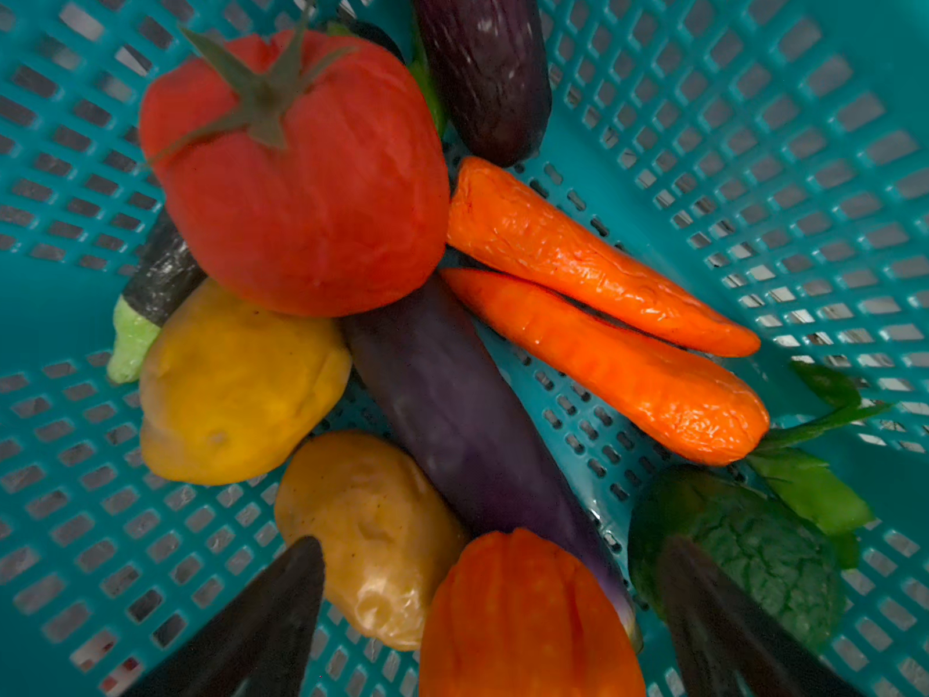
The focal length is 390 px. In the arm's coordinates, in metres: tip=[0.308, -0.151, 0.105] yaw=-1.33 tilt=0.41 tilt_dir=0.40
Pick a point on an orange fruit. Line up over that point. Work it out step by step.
Orange fruit: pixel (524, 616)
Going straight down, the gripper lands at: (495, 474)
Gap right in the picture ≈ 0.010 m
Gap up in the picture ≈ -0.023 m
Picture right, in the arm's axes = (cos(yaw), sin(yaw)) = (cos(-1.33), sin(-1.33)) = (0.238, -0.971)
Picture up, in the arm's axes = (-sin(yaw), cos(yaw)) = (0.971, 0.238)
Move = gap right · picture right + gap up · picture up = 0.010 · (0.238, -0.971) + (-0.023) · (0.971, 0.238) = (-0.020, -0.015) m
New position = tip + move = (0.308, -0.151) + (-0.020, -0.015) = (0.288, -0.166) m
Length of the move = √((-0.020)² + (-0.015)²) = 0.025 m
Already lined up (within 0.02 m)? 0.025 ≥ 0.02, so no
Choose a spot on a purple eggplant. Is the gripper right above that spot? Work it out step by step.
Purple eggplant: pixel (457, 410)
Going straight down, the gripper lands at: (495, 474)
Gap right in the picture ≈ -0.013 m
Gap up in the picture ≈ 0.023 m
Picture right, in the arm's axes = (cos(yaw), sin(yaw)) = (cos(-1.33), sin(-1.33)) = (0.238, -0.971)
Picture up, in the arm's axes = (-sin(yaw), cos(yaw)) = (0.971, 0.238)
Move = gap right · picture right + gap up · picture up = -0.013 · (0.238, -0.971) + 0.023 · (0.971, 0.238) = (0.019, 0.018) m
New position = tip + move = (0.308, -0.151) + (0.019, 0.018) = (0.327, -0.133) m
Length of the move = √(0.019² + 0.018²) = 0.026 m
Lined up (within 0.02 m)? 0.026 ≥ 0.02, so no
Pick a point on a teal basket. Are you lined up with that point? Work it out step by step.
Teal basket: pixel (832, 180)
Going straight down, the gripper lands at: (495, 474)
Gap right in the picture ≈ 0.093 m
Gap up in the picture ≈ 0.088 m
Picture right, in the arm's axes = (cos(yaw), sin(yaw)) = (cos(-1.33), sin(-1.33)) = (0.238, -0.971)
Picture up, in the arm's axes = (-sin(yaw), cos(yaw)) = (0.971, 0.238)
Move = gap right · picture right + gap up · picture up = 0.093 · (0.238, -0.971) + 0.088 · (0.971, 0.238) = (0.108, -0.069) m
New position = tip + move = (0.308, -0.151) + (0.108, -0.069) = (0.416, -0.220) m
Length of the move = √(0.108² + (-0.069)²) = 0.128 m
Lined up (within 0.02 m)? 0.128 ≥ 0.02, so no
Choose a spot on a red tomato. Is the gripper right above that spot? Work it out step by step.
Red tomato: pixel (295, 180)
Going straight down, the gripper lands at: (495, 474)
Gap right in the picture ≈ -0.042 m
Gap up in the picture ≈ 0.083 m
Picture right, in the arm's axes = (cos(yaw), sin(yaw)) = (cos(-1.33), sin(-1.33)) = (0.238, -0.971)
Picture up, in the arm's axes = (-sin(yaw), cos(yaw)) = (0.971, 0.238)
Move = gap right · picture right + gap up · picture up = -0.042 · (0.238, -0.971) + 0.083 · (0.971, 0.238) = (0.071, 0.061) m
New position = tip + move = (0.308, -0.151) + (0.071, 0.061) = (0.379, -0.090) m
Length of the move = √(0.071² + 0.061²) = 0.094 m
Lined up (within 0.02 m)? 0.094 ≥ 0.02, so no
